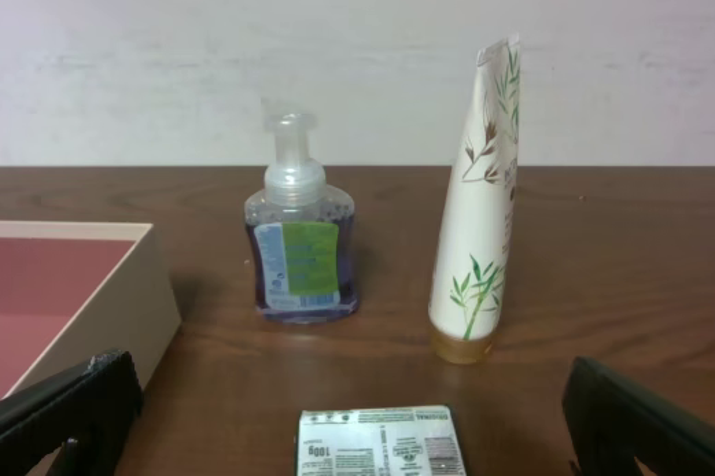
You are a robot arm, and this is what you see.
end effector lateral offset to the box @ (39, 292): Left 10 inches.
forward distance from fingertips along the tool axis to the box @ (39, 292): 9 inches.
